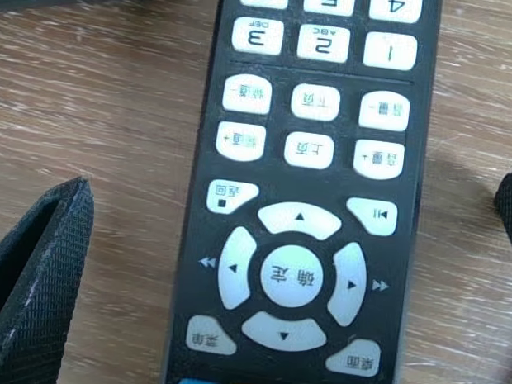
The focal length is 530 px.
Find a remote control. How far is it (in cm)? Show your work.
Location: (280, 374)
Opposite edges: (189, 194), (417, 222)
Size in pixels = sqrt((417 - 189)**2 + (222 - 194)**2) = 230 px
True size ~ 5.2 cm
Depth = focal length * true size / size in pixels = 530 * 5.2 / 230 = 12.0 cm
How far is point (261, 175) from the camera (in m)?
0.121
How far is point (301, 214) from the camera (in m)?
0.120
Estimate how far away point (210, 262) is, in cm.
12.0
